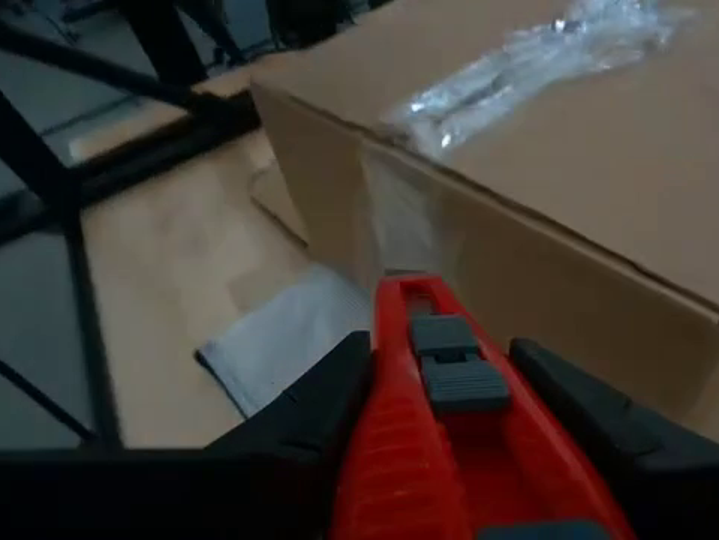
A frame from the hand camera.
[request] what is distance of pixel (171, 351) to the camera
[reply] 442 mm
[request] What's the 3D distance pixel (171, 351) to pixel (105, 239)?
[reply] 206 mm
[request] Relative to the camera, is pixel (333, 308) farther off than pixel (237, 198)? True or false?
[reply] False
[request] What's the spatial distance between pixel (292, 312) and pixel (87, 342)?
[reply] 200 mm
[request] Tell me the distance from the camera to pixel (87, 342).
[reply] 472 mm
[request] Between pixel (105, 239) and pixel (292, 312), what's closest to the camera?
[reply] Pixel (292, 312)
[request] What's the z-distance of pixel (8, 42) from the camera?
[reply] 482 mm
